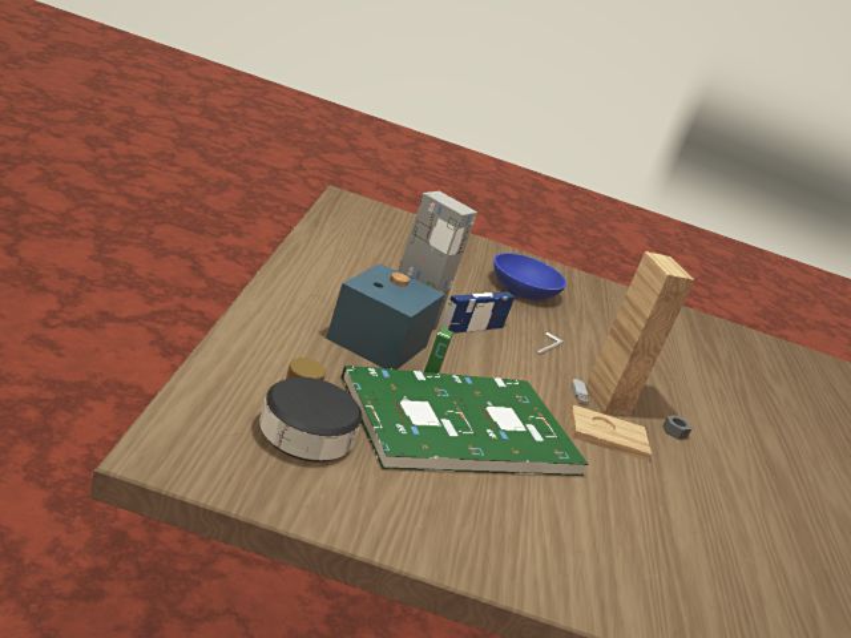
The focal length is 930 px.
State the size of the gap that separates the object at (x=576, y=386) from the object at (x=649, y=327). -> Approximately 0.6 centimetres
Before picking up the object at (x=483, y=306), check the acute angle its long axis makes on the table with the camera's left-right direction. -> Approximately 38 deg
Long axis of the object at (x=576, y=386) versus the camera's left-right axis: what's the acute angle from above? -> Approximately 88 deg
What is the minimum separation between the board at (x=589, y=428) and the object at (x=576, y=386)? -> Approximately 2.4 centimetres
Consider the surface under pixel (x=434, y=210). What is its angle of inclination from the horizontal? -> Approximately 90 deg
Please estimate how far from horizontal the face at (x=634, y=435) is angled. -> Approximately 0 deg
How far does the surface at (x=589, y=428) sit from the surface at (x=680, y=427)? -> Approximately 12.3 centimetres
